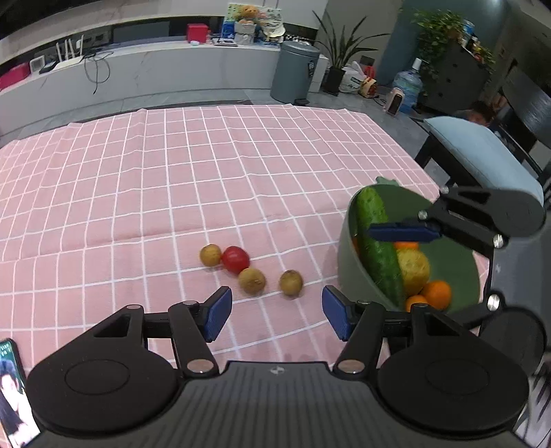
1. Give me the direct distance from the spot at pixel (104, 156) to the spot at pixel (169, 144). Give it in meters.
0.118 metres
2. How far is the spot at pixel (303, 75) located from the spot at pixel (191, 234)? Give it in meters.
1.438 metres
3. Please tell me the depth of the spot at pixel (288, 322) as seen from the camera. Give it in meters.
0.249 metres
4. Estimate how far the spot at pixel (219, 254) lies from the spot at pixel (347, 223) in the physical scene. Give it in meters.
0.132 metres
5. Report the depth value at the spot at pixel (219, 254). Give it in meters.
0.260 metres
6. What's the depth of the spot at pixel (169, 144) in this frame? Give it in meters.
0.387 metres
